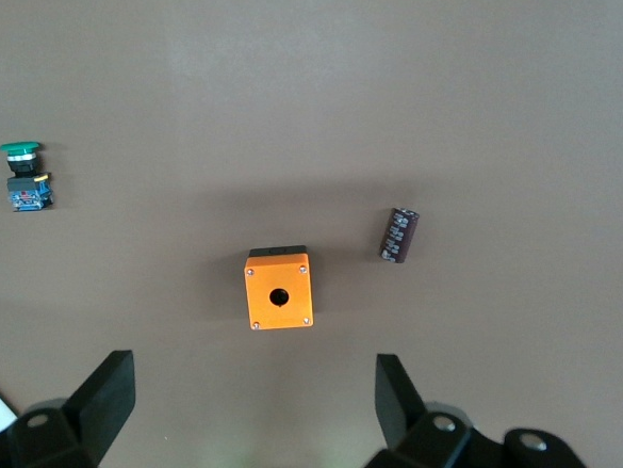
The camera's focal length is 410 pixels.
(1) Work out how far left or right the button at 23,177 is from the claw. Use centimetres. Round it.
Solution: Close to 29 cm left.
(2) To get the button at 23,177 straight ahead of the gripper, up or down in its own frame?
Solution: Go up.
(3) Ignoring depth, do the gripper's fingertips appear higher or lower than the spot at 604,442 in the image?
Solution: In the image, the gripper's fingertips appear higher than the spot at 604,442.
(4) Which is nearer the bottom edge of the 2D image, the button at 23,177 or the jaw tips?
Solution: The jaw tips are closer to the bottom edge than the button at 23,177.
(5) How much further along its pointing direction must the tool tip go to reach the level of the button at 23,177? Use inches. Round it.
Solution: Still 12 in.
